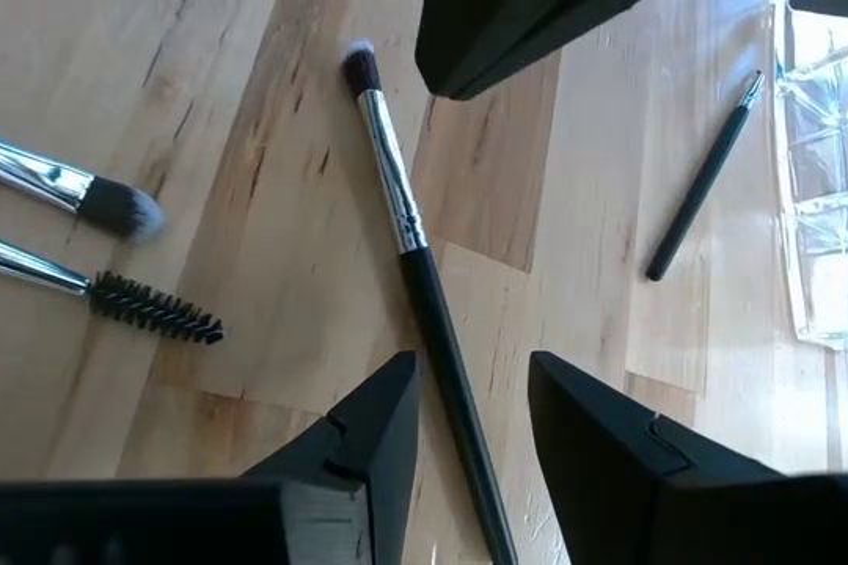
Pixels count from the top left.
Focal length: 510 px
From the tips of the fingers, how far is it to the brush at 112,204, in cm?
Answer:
7.9 cm.
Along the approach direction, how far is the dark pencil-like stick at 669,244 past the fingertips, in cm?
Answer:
8.1 cm.
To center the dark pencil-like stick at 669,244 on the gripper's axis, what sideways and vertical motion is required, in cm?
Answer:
7.4 cm to the right and 0.5 cm up.
